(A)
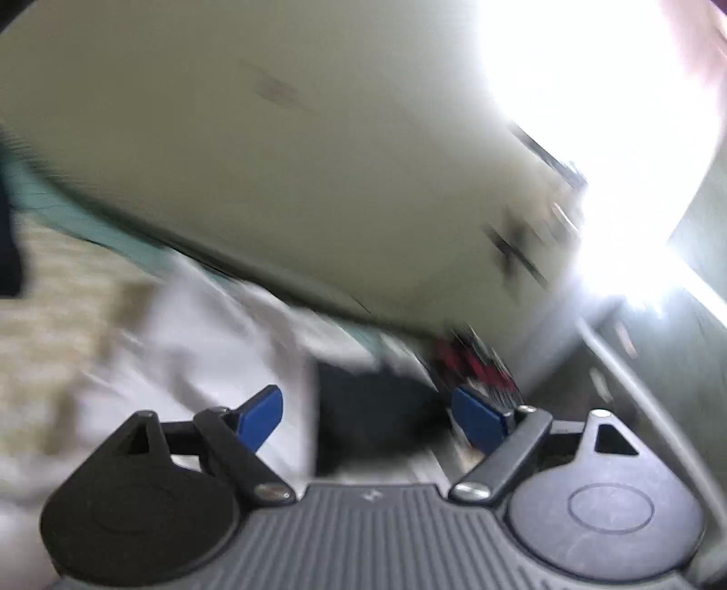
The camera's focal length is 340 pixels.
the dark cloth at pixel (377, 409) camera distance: 36cm.
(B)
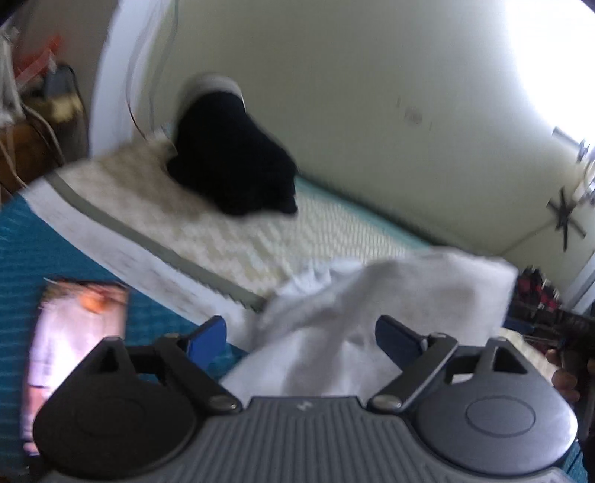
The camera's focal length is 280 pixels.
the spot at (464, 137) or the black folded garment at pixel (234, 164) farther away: The spot at (464, 137).
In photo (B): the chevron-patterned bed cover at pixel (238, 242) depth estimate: 28cm.
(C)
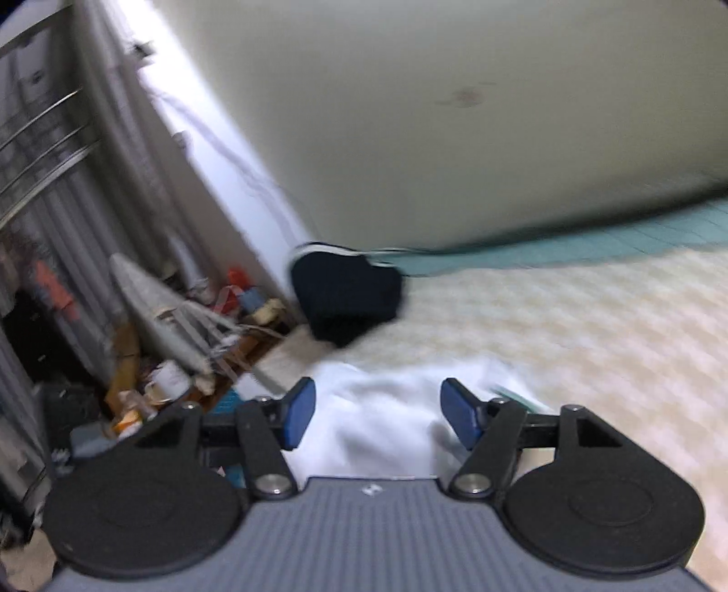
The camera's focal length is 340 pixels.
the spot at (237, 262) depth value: 84cm.
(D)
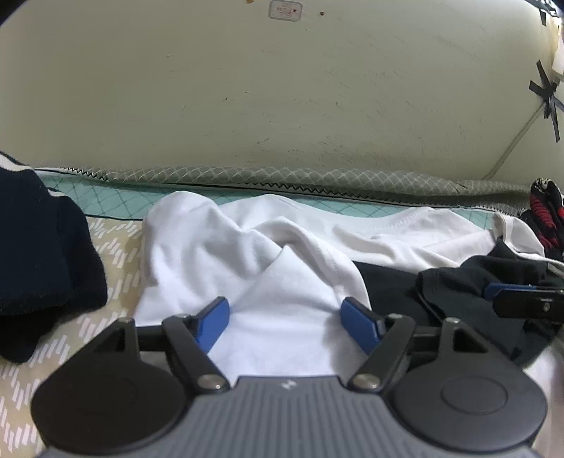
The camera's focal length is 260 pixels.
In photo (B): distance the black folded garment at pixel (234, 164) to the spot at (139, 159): 16cm.
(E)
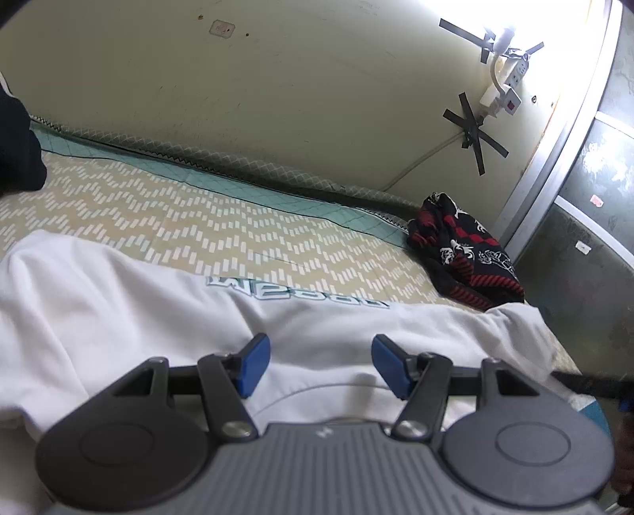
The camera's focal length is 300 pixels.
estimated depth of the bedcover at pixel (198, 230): 27cm.
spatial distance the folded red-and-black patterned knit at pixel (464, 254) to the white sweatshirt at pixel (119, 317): 43cm.
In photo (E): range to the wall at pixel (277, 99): 43cm.
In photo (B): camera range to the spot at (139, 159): 32cm.
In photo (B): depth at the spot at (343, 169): 48cm.
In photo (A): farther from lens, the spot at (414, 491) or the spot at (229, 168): The spot at (229, 168).
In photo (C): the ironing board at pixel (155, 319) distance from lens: 67cm.
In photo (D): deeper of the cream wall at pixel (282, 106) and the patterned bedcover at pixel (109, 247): The cream wall.
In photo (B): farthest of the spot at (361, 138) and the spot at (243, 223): The spot at (361, 138).
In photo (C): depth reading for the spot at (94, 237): 132cm.
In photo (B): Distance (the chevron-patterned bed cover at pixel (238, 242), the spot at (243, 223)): 3cm.
